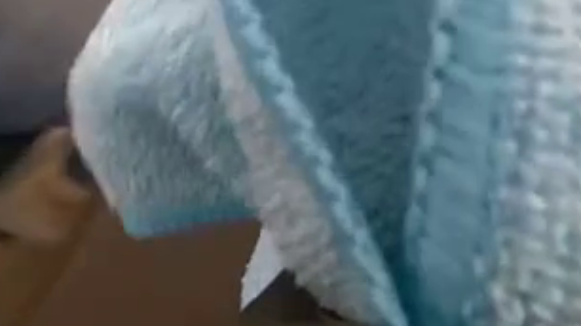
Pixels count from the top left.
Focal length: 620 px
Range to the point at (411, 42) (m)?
~0.071m
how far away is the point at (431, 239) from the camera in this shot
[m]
~0.071m
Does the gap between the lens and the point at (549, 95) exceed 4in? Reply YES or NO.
NO
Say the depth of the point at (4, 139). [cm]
~91.3cm
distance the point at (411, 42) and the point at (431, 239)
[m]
~0.023m
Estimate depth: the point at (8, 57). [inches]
~32.0in
